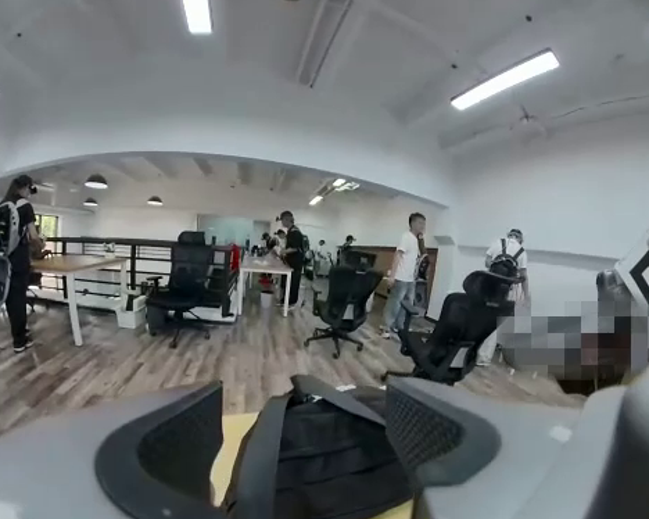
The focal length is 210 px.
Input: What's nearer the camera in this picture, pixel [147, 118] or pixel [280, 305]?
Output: pixel [147, 118]
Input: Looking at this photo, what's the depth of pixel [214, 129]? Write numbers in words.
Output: two hundred thirty-six centimetres
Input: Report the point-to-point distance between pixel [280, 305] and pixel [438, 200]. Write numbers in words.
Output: three hundred fifty centimetres
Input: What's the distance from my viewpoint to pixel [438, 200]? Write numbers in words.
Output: three hundred fifty-two centimetres
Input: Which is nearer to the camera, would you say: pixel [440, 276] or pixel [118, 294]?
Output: pixel [118, 294]
